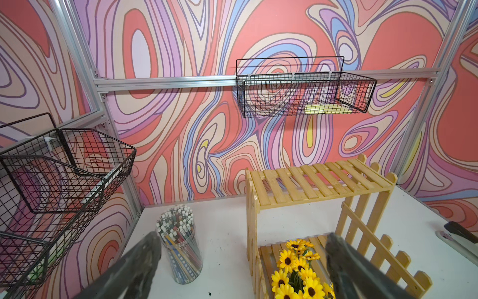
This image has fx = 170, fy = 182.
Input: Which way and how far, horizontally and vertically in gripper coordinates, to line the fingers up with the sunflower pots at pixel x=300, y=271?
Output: right: 4.4 inches and down: 9.5 inches
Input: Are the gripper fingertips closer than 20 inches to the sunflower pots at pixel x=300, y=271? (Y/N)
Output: Y
